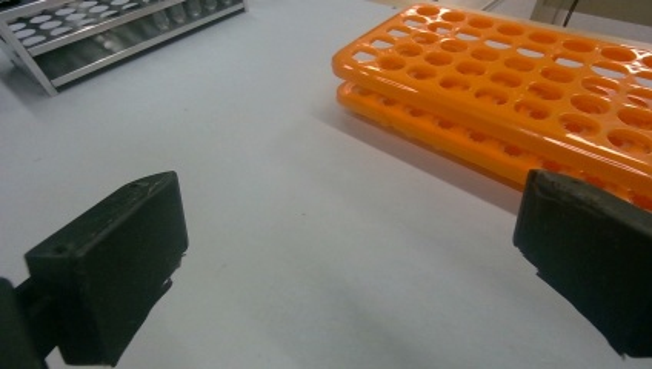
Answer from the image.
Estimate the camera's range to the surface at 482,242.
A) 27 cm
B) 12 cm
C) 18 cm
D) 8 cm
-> C
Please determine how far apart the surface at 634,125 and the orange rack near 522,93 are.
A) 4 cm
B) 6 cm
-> B
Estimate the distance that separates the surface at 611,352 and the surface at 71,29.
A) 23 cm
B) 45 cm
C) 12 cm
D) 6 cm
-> B
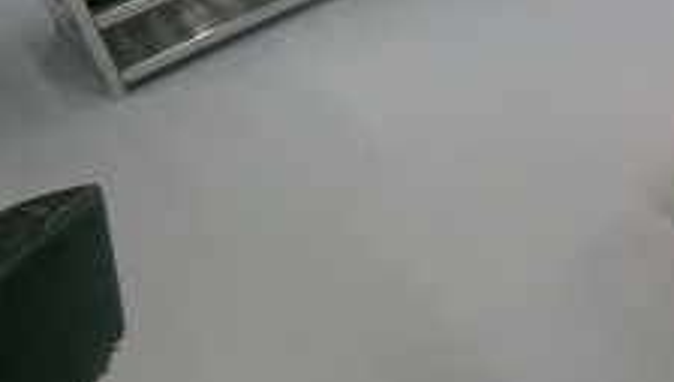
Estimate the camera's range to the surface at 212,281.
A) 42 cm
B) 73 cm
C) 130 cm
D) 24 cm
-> D
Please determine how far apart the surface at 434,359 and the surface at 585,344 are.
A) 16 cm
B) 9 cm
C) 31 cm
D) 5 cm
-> D
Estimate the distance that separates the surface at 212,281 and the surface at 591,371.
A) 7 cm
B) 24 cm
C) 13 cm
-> C
